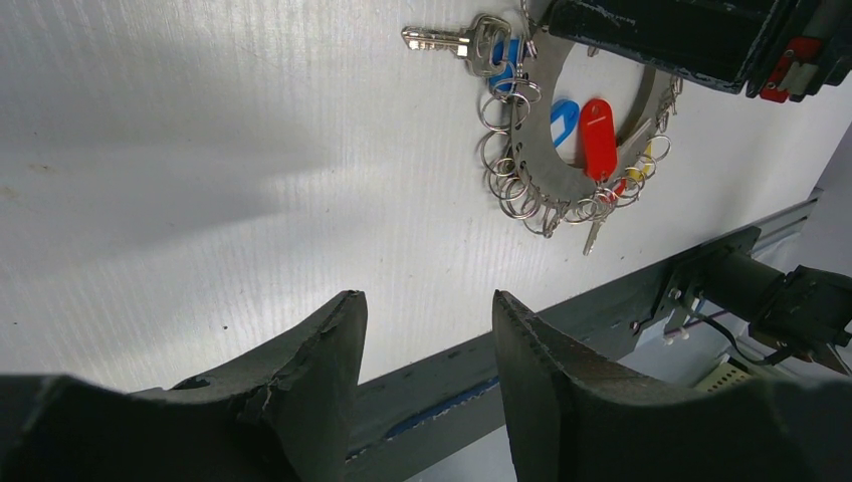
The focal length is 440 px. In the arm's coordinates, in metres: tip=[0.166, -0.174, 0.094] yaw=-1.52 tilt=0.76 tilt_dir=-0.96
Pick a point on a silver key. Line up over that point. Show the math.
Silver key: at (471, 42)
Spot straight below the gripper: (331, 227)
Gap right in the picture: about 0.071 m
Gap up in the picture: about 0.074 m
Picture right, in the arm's axes = (cos(yaw), sin(yaw)) = (cos(-1.52), sin(-1.52)) = (0.051, -0.999)
Picture up, in the arm's axes = (-sin(yaw), cos(yaw)) = (0.999, 0.051)
Move = gap right * picture right + gap up * picture up = 0.071 * (0.051, -0.999) + 0.074 * (0.999, 0.051) = (0.078, -0.067) m
New position = tip + move = (0.166, -0.174) + (0.078, -0.067) = (0.244, -0.241) m
Length of the move = sqrt(0.078^2 + (-0.067)^2) = 0.103 m
Lined up before moving (within 0.02 m)? 0.103 >= 0.02, so no
